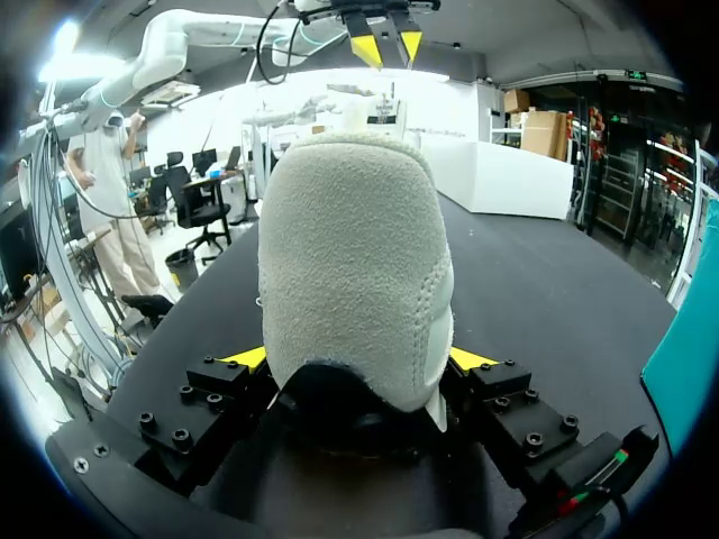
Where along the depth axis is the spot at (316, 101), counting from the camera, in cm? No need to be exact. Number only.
125
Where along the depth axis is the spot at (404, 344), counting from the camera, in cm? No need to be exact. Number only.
6
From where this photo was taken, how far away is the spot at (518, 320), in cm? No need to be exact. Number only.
16
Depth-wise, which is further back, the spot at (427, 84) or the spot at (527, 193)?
spot at (427, 84)
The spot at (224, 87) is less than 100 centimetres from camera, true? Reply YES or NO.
NO
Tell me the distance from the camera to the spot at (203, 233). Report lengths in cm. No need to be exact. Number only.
201
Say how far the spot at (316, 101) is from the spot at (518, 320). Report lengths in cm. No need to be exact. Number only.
161
